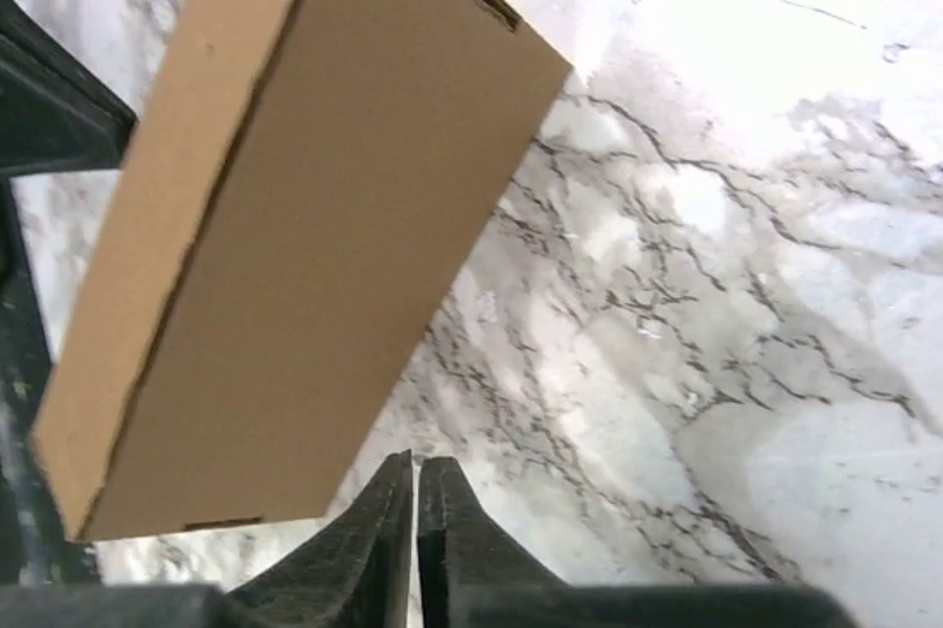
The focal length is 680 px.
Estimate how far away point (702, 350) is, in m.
0.18
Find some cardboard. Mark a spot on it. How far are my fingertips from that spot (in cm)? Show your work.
Where the fingertips would meet: pixel (417, 466), depth ~ 14.9 cm
Cardboard: pixel (336, 129), depth ~ 16.4 cm
Ahead = object depth - fingertip depth = 16.4 - 14.9 = 1.5 cm
Right of the fingertips ~ -2.1 cm
Down from the fingertips ~ -8.0 cm
Distance = sqrt(ahead**2 + right**2 + down**2) = sqrt(1.5**2 + (-2.1)**2 + (-8.0)**2) = 8.4 cm
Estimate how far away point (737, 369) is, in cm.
17.3
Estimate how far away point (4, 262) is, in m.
0.46
